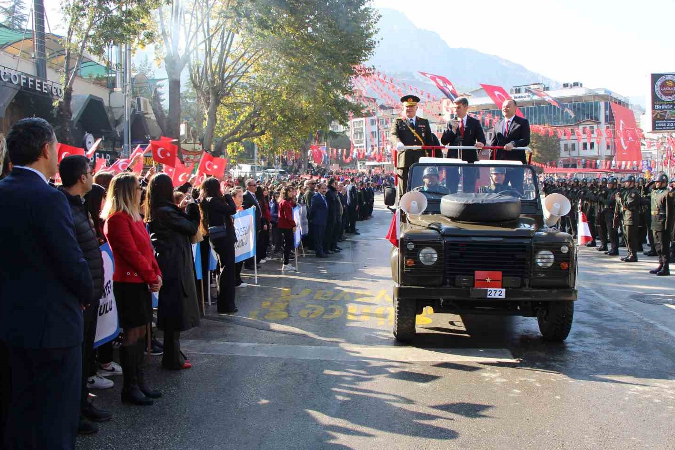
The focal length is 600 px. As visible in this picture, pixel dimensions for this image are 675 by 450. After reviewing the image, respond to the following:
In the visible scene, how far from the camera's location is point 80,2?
15093 mm

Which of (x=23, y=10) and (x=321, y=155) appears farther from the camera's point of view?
(x=23, y=10)

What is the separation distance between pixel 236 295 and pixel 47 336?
7172mm

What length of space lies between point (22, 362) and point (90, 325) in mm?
1673

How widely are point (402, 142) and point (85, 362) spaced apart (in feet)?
18.8

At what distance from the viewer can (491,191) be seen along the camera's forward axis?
308 inches

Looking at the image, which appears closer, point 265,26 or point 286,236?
point 286,236

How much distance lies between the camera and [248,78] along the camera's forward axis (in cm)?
2802

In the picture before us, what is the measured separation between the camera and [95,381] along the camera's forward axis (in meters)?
5.65

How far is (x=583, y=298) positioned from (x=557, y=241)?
4095 millimetres

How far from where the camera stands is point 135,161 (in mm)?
10359

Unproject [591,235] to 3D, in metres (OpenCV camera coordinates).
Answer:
(8.01, 0.33, 18.79)

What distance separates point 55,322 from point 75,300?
6.3 inches

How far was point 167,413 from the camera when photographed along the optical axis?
4.97 meters

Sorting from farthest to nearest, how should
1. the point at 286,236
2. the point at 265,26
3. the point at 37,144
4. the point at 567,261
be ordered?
the point at 265,26
the point at 286,236
the point at 567,261
the point at 37,144

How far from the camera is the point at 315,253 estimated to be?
53.6 ft

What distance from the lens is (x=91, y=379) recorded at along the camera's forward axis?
566 cm

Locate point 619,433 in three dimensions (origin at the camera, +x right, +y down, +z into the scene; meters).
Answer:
(2.13, 1.58, 4.50)

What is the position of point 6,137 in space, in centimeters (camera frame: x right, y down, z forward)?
(-193, -51, 353)

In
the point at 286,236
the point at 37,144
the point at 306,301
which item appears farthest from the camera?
the point at 286,236

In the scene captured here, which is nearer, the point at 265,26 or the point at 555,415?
the point at 555,415

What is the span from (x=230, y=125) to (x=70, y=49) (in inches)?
706

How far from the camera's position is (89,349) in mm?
4961
